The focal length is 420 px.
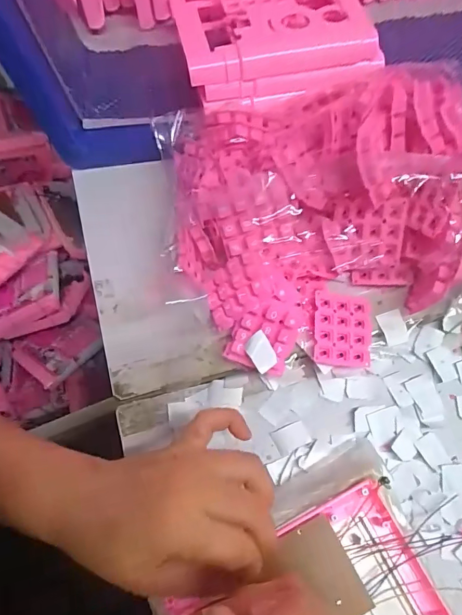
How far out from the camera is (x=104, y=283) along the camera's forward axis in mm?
389

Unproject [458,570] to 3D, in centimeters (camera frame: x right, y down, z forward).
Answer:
(17.3, 20.0, 27.8)

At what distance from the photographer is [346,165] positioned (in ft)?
1.100

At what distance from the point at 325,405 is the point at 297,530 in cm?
10.5

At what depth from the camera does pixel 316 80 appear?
0.389m

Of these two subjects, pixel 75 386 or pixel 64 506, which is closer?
pixel 64 506

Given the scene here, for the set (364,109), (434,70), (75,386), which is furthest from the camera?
(75,386)

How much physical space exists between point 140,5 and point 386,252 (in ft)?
1.237

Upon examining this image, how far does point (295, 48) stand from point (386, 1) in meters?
0.171

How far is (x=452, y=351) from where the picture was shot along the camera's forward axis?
1.129 feet

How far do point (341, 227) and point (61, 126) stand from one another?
0.896 ft

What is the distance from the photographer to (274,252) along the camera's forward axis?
34.9 centimetres

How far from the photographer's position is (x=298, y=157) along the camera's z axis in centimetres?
34.6

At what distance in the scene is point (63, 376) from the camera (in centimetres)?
68.1

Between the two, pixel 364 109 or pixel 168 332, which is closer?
pixel 364 109

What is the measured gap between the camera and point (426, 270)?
0.323 metres

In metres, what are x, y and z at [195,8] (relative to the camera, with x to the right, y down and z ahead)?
(-0.031, -0.279, 0.446)

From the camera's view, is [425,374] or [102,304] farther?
[102,304]

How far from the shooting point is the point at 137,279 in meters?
0.377

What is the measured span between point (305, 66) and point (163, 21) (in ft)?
0.643

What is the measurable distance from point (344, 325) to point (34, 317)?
52.4cm

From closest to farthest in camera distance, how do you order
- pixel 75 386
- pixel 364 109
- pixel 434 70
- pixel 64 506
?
pixel 64 506 < pixel 364 109 < pixel 434 70 < pixel 75 386

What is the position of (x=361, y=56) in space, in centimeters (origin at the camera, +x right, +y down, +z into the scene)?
(11.4, -20.9, 38.1)
